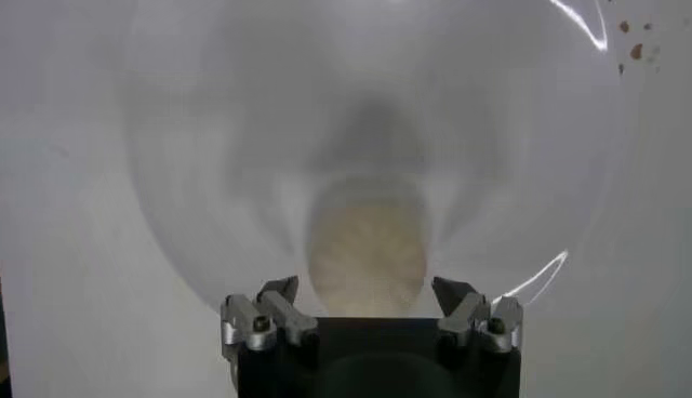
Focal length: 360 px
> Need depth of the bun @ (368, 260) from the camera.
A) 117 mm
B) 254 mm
B
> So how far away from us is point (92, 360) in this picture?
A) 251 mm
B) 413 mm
A
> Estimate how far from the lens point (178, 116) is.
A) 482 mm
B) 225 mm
B
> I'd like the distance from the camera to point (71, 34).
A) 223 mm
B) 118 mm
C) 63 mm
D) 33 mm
A
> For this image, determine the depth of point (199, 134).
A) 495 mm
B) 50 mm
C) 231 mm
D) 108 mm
C
